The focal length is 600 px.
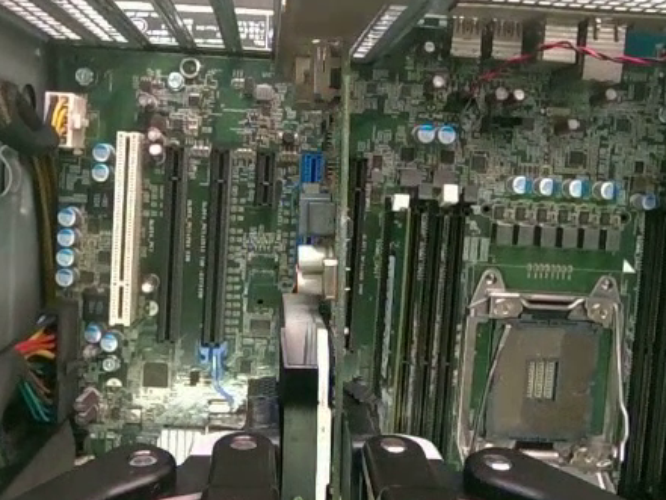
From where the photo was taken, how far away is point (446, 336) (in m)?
0.29

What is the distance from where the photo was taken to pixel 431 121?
276mm

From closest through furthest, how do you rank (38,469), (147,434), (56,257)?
(38,469), (56,257), (147,434)

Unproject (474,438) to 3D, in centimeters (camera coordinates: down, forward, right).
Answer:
(8.9, 29.4, 6.7)

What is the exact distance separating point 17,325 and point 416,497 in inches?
8.34

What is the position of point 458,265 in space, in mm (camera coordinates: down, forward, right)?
(7, 281, 57)

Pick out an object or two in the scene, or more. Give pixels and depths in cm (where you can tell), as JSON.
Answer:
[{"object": "gpu", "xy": [319, 411]}, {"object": "open CPU socket", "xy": [545, 370], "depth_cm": 29.5}]

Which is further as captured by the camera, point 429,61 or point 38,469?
point 429,61

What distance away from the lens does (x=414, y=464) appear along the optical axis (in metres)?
0.10

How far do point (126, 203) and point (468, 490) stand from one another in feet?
0.65

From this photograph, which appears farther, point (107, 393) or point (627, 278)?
point (627, 278)

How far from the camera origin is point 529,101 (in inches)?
10.99

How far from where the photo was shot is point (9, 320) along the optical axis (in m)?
0.24

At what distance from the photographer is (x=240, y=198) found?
27.1 cm

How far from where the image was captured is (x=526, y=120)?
279 millimetres

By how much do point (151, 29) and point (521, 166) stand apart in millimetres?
176

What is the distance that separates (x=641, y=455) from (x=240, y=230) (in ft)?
0.72

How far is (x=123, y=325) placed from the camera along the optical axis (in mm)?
268
